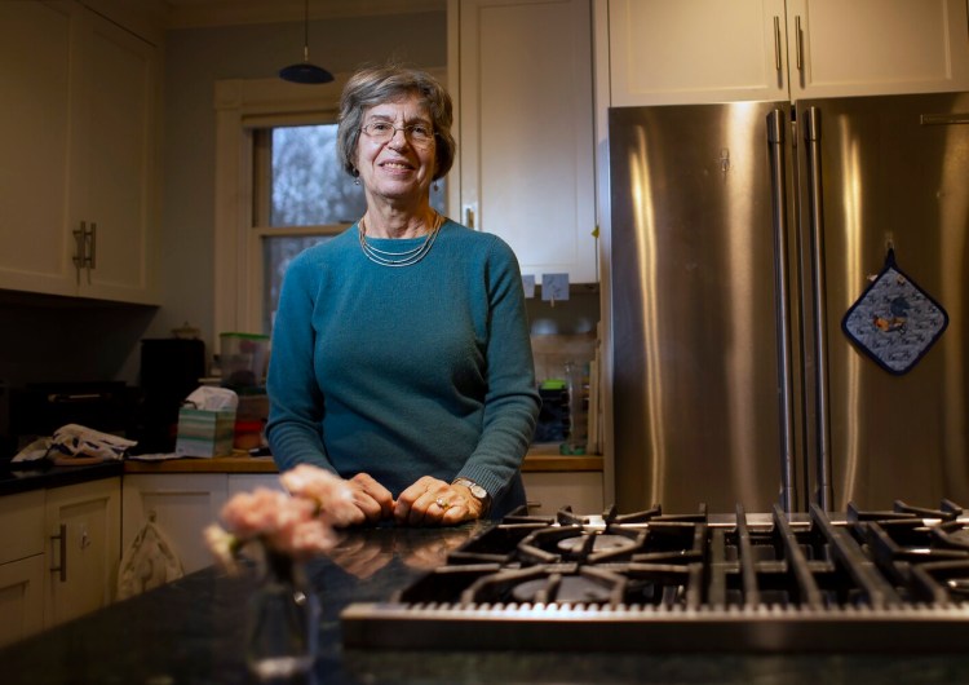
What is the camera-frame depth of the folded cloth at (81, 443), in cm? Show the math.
Edge pixels: (26, 445), (136, 445)
Real span across the view ≈ 32.7 cm
Apparent span = 136 − 26 = 110 px
Focal length ≈ 870 px
Distance from the camera = focal length × real span ÷ apparent span = 870 × 32.7 ÷ 110 = 258.6 cm
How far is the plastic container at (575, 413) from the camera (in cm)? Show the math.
Edge pixels: (575, 361), (574, 454)
Real span across the view ≈ 28.6 cm
Apparent span = √((575 − 574)² + (454 − 361)²) = 93 px
Distance from the camera = focal length × real span ÷ apparent span = 870 × 28.6 ÷ 93 = 267.5 cm
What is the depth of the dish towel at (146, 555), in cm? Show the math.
Edge pixels: (116, 594), (183, 567)
Real span across the view ≈ 21.0 cm
Apparent span = √((183 − 116)² + (594 − 567)²) = 72 px
Distance from the camera = focal length × real span ÷ apparent span = 870 × 21.0 ÷ 72 = 253.8 cm
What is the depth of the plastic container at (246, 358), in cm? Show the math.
Edge pixels: (242, 332), (242, 392)
Real span across the view ≈ 21.4 cm
Apparent span = 392 − 332 = 60 px
Distance from the camera = focal length × real span ÷ apparent span = 870 × 21.4 ÷ 60 = 310.3 cm
